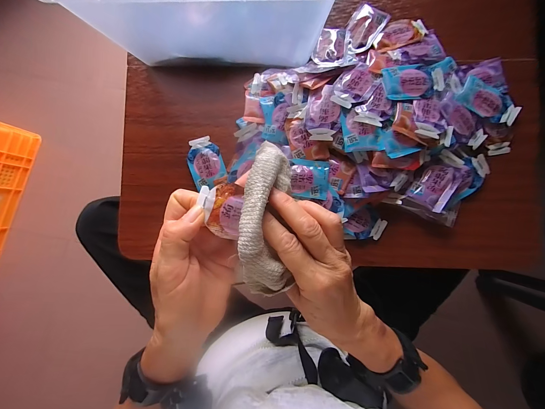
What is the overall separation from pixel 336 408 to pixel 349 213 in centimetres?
20.4

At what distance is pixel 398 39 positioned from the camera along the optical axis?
32.8cm

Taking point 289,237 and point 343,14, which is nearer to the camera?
point 289,237

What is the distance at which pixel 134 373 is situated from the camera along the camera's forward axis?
224mm

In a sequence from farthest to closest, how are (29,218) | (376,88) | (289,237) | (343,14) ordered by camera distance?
(29,218), (343,14), (376,88), (289,237)

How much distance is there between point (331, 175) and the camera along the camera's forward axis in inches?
12.29

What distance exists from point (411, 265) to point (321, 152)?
0.197 m

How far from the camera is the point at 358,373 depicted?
0.876 ft

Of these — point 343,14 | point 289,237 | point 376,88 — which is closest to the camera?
point 289,237

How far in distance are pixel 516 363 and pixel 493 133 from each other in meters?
0.931

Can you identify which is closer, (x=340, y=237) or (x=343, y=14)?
(x=340, y=237)

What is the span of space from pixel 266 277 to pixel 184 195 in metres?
0.098

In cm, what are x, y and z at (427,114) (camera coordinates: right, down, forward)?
(19.4, -11.2, 30.4)

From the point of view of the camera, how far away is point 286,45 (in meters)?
0.328

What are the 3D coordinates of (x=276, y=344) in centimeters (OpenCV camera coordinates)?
(0.6, 19.6, 33.9)

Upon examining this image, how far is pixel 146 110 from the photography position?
349 mm

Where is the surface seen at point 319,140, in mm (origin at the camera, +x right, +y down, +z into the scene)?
(60, -82, 309)

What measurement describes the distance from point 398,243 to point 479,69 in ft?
0.853

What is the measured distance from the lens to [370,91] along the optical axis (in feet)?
0.998

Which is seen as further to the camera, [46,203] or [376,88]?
[46,203]

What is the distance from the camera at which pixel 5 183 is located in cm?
85.6

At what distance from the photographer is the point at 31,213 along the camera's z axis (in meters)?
1.480

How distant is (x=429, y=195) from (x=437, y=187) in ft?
0.045
